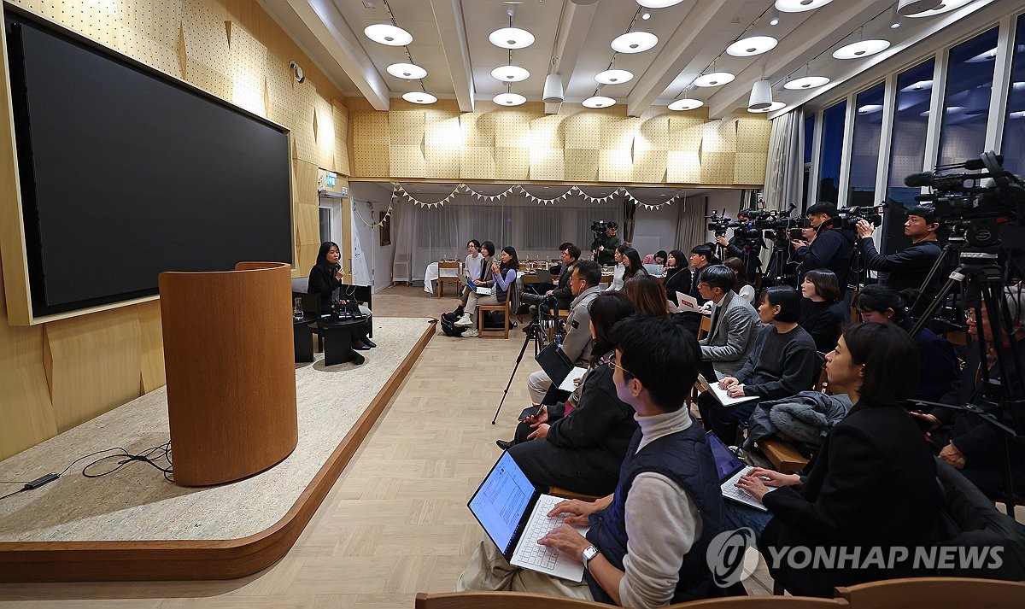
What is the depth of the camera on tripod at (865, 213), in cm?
350.8
